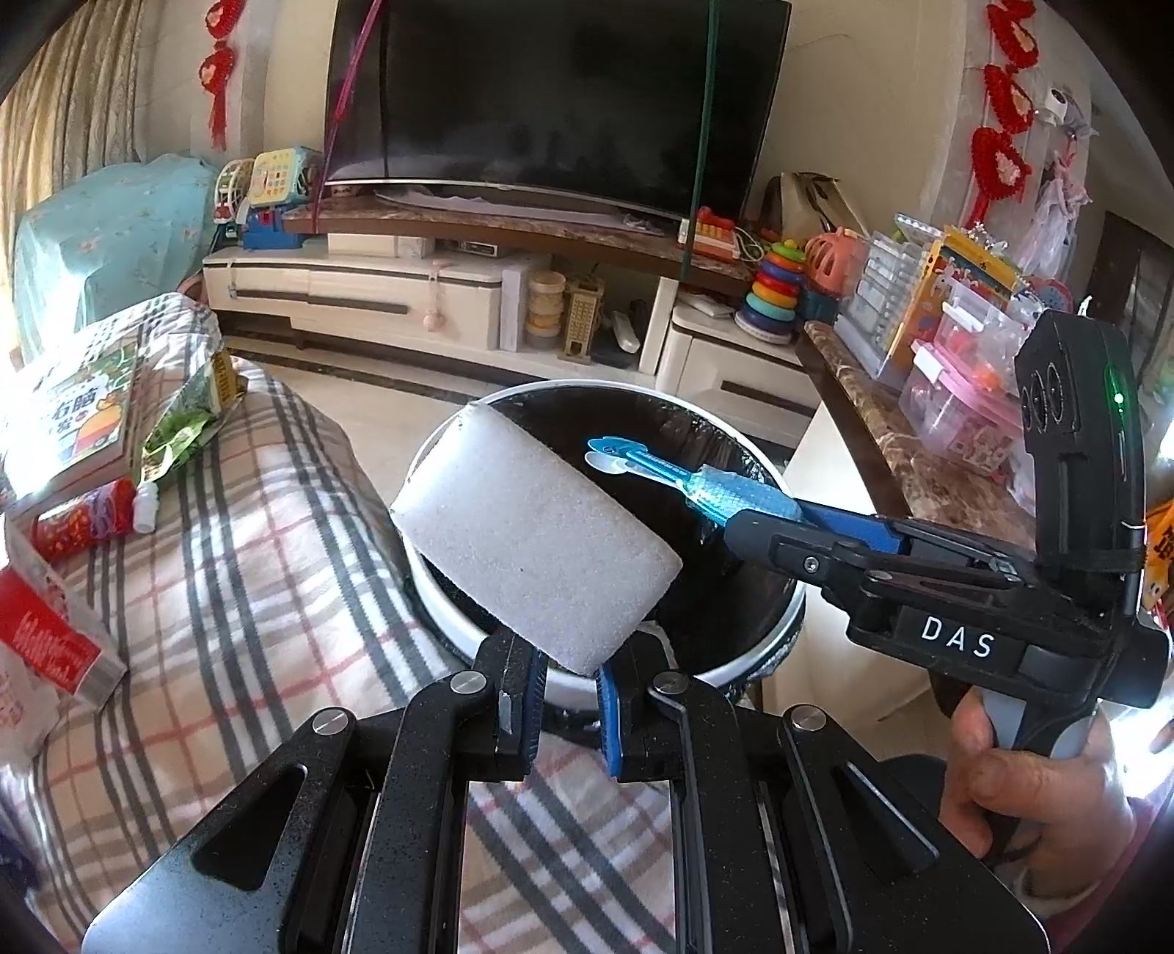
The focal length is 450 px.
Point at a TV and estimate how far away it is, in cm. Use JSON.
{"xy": [564, 97], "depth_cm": 80.7}
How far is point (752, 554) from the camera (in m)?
0.147
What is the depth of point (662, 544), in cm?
7.8
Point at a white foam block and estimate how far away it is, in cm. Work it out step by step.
Location: (495, 508)
Endpoints: (425, 458), (639, 622)
Size in the image = √((639 − 425)² + (622 − 458)²) = 270 px
Actual size ≈ 4.8 cm
Depth = focal length × actual size ÷ size in the image = 450 × 4.8 ÷ 270 = 8.0 cm
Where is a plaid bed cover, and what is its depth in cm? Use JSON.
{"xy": [263, 607], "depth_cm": 16.4}
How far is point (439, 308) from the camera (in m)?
1.044
